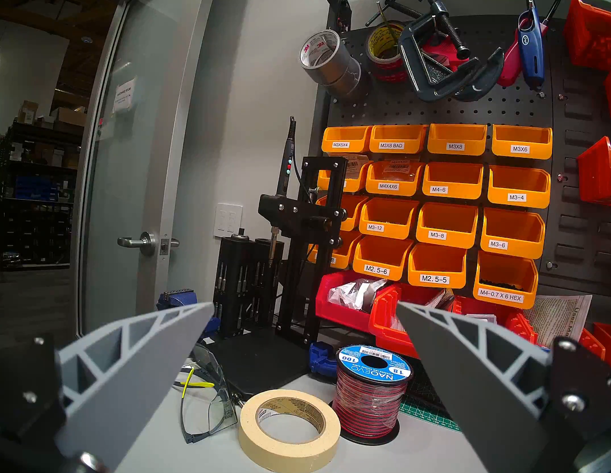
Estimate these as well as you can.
nearer of the spot at pixel (310, 459) and the spot at pixel (408, 57) - the spot at pixel (310, 459)
true distance the spot at pixel (485, 69) to the spot at pixel (59, 181) - 435 centimetres
the spot at pixel (209, 187) z distance from camera - 99 centimetres
distance from camera to the spot at pixel (278, 450) - 25 centimetres
the spot at pixel (485, 69) depth - 35 centimetres
